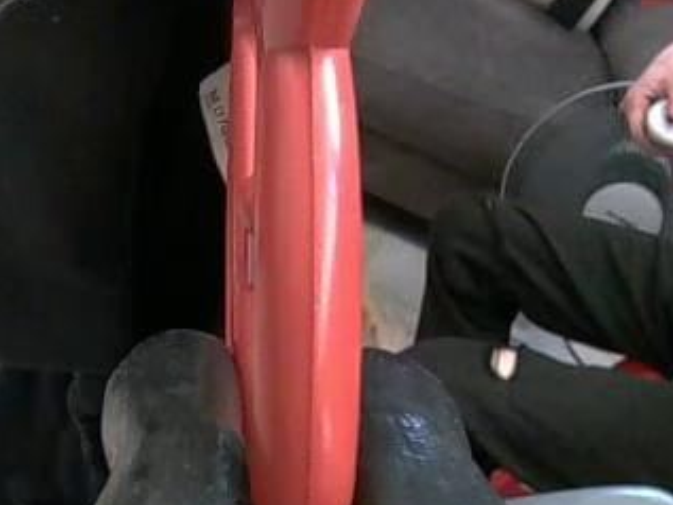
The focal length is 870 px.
Point <270, 189> closer than 3 cm to the lens?
no
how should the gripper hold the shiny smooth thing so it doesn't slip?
squeeze it firmly but gently from both sides, since the surface looks slick.
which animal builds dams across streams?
the beaver
is point <381, 357> nearer to camera compared to the spot @ <623, 179>
yes
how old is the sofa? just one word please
unknown
Range to point <402, 461>? I need it in cm. Answer in a sentence.
By my estimate, point <402, 461> is 6.8 cm from the camera.
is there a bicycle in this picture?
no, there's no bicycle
